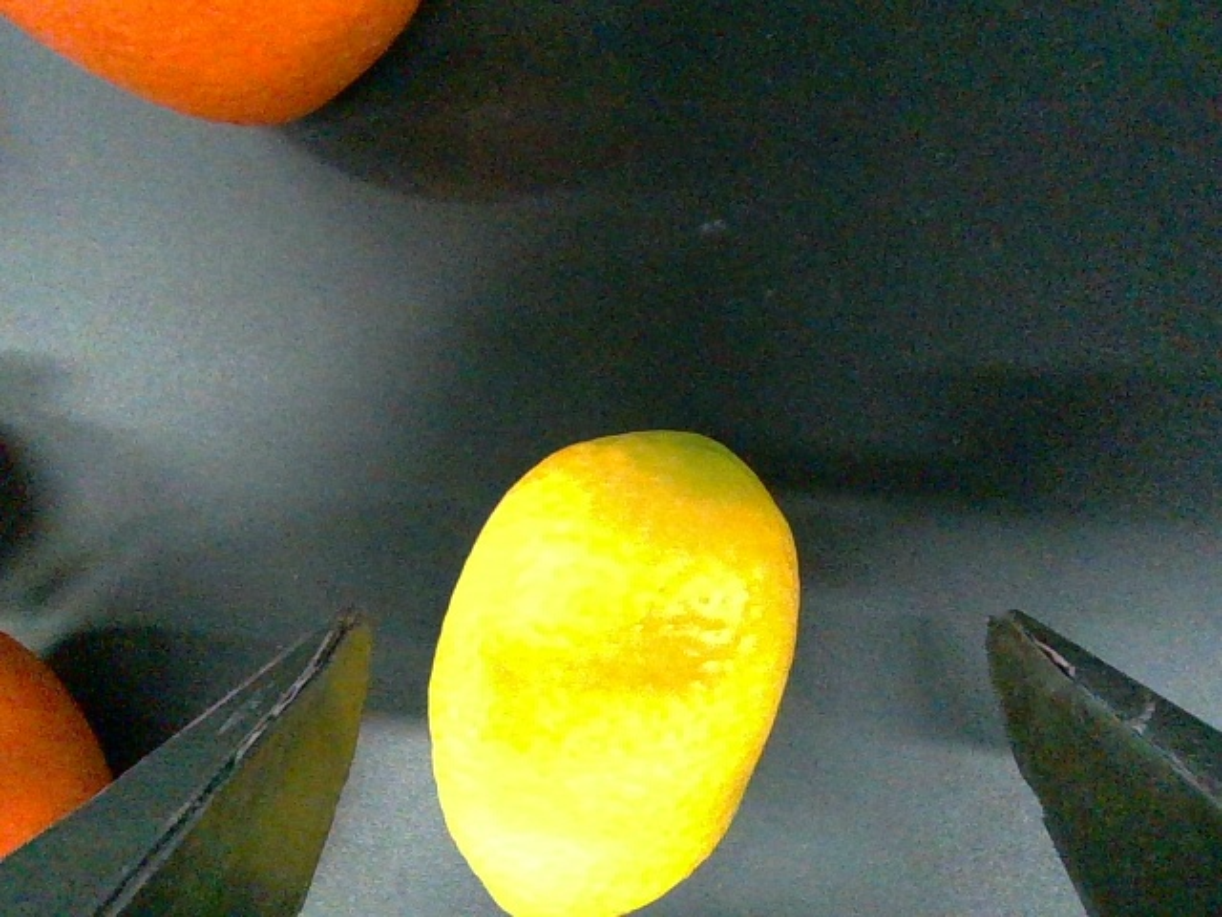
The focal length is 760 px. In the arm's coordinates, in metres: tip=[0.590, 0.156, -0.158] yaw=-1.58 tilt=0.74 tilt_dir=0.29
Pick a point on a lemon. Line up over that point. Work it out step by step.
Lemon: at (615, 669)
Where the gripper would land: (672, 638)
Error right in the image: about -0.007 m
Error up in the image: about -0.004 m
Image right, in the arm's axes = (cos(yaw), sin(yaw)) = (cos(-1.58), sin(-1.58)) = (-0.009, -1.000)
Image up, in the arm's axes = (-sin(yaw), cos(yaw)) = (1.000, -0.009)
Move = error right * image right + error up * image up = -0.007 * (-0.009, -1.000) + (-0.004) * (1.000, -0.009) = (-0.004, 0.007) m
New position = tip + move = (0.590, 0.156) + (-0.004, 0.007) = (0.586, 0.163) m
Distance to move = sqrt((-0.004)^2 + 0.007^2) = 0.008 m
Lined up to begin with (within 0.02 m)? 0.008 < 0.02, so yes
